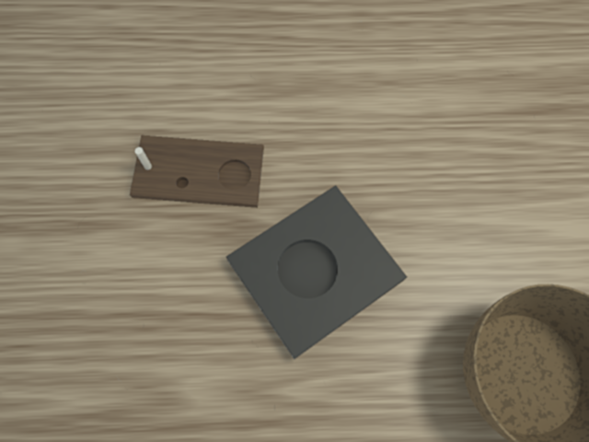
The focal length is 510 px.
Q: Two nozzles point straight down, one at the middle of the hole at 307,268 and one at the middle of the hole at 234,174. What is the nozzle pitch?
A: 4.2 inches.
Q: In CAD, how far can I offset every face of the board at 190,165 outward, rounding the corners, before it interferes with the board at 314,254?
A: 1.0 inches.
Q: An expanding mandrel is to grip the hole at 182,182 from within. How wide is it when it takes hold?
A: 0.4 inches.
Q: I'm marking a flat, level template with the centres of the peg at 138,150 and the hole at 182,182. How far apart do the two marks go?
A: 1.4 inches.
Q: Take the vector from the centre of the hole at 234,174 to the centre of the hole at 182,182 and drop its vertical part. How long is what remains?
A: 1.8 inches.
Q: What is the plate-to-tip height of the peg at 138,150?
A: 1.2 inches.
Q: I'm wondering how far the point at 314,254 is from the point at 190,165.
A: 5.3 inches.
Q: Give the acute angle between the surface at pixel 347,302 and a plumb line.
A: 90 degrees.
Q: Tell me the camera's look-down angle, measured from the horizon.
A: 71 degrees.
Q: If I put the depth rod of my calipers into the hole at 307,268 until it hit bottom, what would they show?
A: 0.3 inches.
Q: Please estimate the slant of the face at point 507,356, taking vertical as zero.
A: 90 degrees.
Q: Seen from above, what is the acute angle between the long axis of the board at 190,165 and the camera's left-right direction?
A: 4 degrees.
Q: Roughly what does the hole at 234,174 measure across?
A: 1.2 inches.
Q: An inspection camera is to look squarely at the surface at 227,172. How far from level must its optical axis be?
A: 90 degrees.
